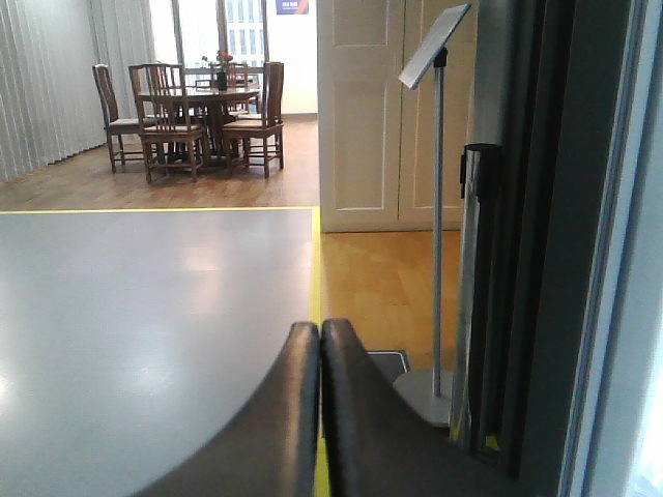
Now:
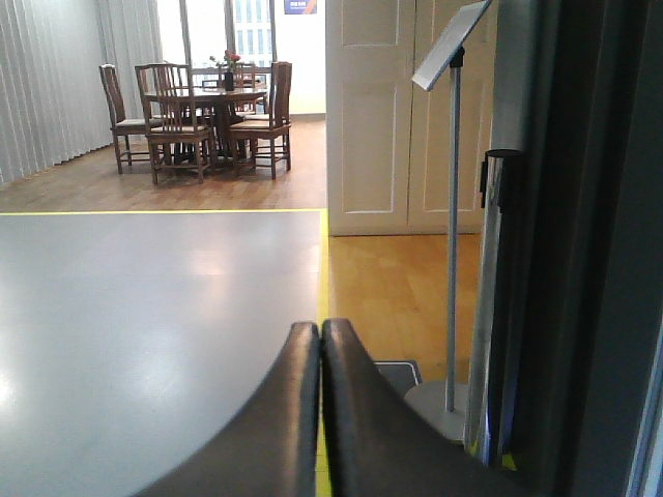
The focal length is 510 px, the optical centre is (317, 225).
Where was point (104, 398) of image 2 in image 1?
[101, 388]
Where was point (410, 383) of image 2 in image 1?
[399, 371]
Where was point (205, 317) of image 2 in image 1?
[200, 311]
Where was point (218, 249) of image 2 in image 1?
[211, 245]
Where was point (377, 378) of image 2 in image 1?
on the gripper
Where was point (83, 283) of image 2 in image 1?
[79, 279]
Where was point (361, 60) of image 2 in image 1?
[351, 60]
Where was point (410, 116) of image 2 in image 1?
[400, 115]
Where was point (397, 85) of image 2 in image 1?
[387, 84]
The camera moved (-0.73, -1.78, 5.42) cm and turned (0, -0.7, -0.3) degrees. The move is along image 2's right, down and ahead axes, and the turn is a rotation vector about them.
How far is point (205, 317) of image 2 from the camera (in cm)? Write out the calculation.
Match in image 1: (200, 311)
Lens distortion: small
With the camera's turn undone = (200, 311) rotated by (0, 0.7, 0.3) degrees = (206, 310)
Parallax in y = 310 − 317 = -7 px, too small to triangulate
Depth by eye ≈ 213.0 cm
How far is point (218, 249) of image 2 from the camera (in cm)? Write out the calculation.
Match in image 1: (211, 245)
Lens distortion: small
With the camera's turn undone = (211, 245) rotated by (0, 0.7, 0.3) degrees = (217, 244)
Parallax in y = 244 − 249 = -5 px, too small to triangulate
Depth by eye ≈ 287.1 cm
